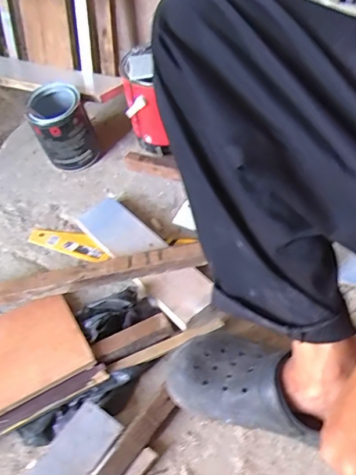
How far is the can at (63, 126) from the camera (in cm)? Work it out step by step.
Edges: (45, 85), (78, 170)
True size ≈ 18.0 cm
Apparent size = sqrt((78 - 45)^2 + (170 - 85)^2) = 91 px
Focal length ≈ 450 px
Depth = focal length * true size / apparent size = 450 * 18.0 / 91 = 89.0 cm
